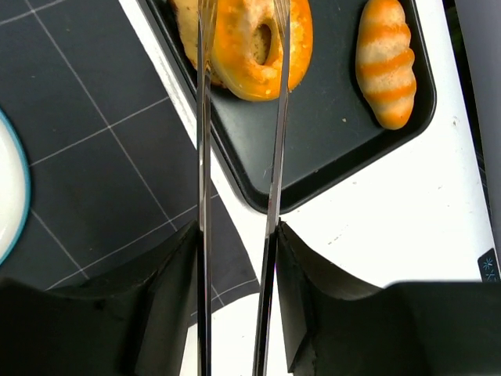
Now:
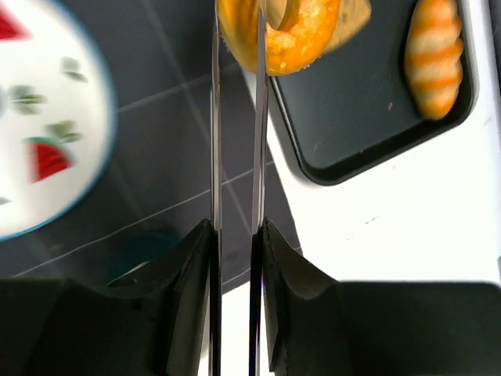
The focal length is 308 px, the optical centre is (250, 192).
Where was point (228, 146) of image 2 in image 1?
[166, 185]
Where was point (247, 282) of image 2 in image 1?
hidden
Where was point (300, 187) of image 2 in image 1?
[253, 216]
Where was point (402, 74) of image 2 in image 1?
[356, 84]
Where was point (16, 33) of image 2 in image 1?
out of view
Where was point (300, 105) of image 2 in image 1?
[242, 131]
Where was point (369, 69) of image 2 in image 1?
[317, 83]
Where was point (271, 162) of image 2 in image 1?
[216, 195]
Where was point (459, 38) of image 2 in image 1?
[412, 43]
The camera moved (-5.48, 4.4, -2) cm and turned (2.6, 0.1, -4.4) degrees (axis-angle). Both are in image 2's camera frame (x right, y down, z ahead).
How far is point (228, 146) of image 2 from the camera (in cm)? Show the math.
Match in image 1: (166, 185)
Lens distortion: small
Without the rotation = (166, 185) rotated by (-2.6, -0.1, 4.4) degrees = (166, 193)
Disparity in x = 166 - 228 = -62 px
Pixels from centre = 166 - 250 = -84 px
Depth = (focal length × move right - pixels from centre × move ahead) / disparity = (308 × (-5.48) - (-84) × (-2)) / (-62) = (-1687.84 - 168) / (-62) = -1855.84 / (-62) = 29.9 cm
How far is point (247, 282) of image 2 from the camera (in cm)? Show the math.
Match in image 1: hidden, so can't triangulate
Depth by eye ≈ 33.0 cm
